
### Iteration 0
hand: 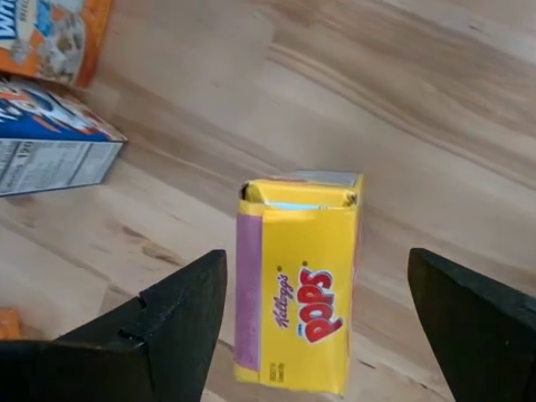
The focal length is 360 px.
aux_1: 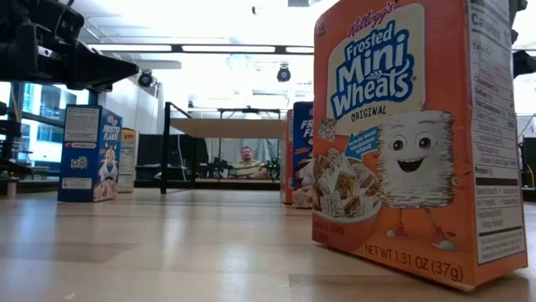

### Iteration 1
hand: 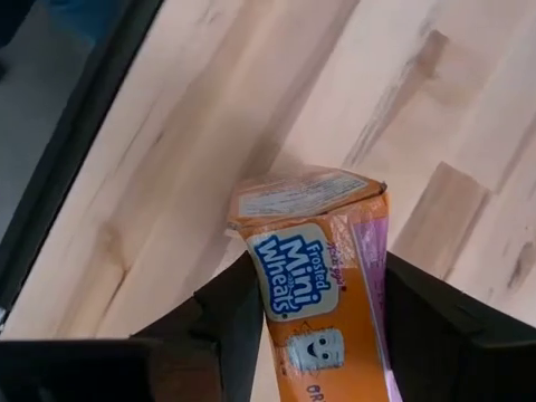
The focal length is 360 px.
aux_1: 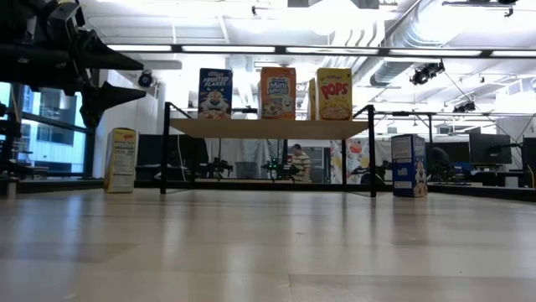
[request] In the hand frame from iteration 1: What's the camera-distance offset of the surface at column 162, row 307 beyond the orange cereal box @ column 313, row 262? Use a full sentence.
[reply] With the orange cereal box @ column 313, row 262 set to zero depth, the surface at column 162, row 307 sits at 13.8 centimetres.
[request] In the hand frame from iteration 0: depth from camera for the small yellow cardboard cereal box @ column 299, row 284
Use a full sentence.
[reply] The scene depth at the small yellow cardboard cereal box @ column 299, row 284 is 11.6 centimetres.
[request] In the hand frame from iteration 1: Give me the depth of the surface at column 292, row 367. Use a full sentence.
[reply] The distance between the lens and the surface at column 292, row 367 is 8.9 centimetres.
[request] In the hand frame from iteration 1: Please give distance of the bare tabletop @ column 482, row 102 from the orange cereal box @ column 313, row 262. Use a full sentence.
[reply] Taking depth into account, the bare tabletop @ column 482, row 102 and the orange cereal box @ column 313, row 262 are 18.7 centimetres apart.
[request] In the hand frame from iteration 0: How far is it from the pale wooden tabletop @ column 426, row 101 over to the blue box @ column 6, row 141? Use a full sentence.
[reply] The distance of the pale wooden tabletop @ column 426, row 101 from the blue box @ column 6, row 141 is about 22.7 centimetres.
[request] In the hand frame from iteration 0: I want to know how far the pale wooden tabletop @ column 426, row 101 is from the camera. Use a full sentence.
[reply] The depth of the pale wooden tabletop @ column 426, row 101 is 21.6 centimetres.
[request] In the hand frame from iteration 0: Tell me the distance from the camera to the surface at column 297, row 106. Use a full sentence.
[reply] The surface at column 297, row 106 sits 23.5 centimetres from the camera.
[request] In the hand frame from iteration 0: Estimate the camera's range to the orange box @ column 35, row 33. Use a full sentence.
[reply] The distance between the lens and the orange box @ column 35, row 33 is 21.3 centimetres.
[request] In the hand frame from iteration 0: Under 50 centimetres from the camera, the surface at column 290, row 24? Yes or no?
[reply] yes
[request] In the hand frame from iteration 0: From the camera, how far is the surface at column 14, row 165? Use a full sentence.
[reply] The surface at column 14, row 165 has a depth from the camera of 19.0 centimetres.
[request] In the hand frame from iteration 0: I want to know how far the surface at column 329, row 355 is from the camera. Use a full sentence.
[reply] The picture puts the surface at column 329, row 355 at a depth of 12.0 centimetres.
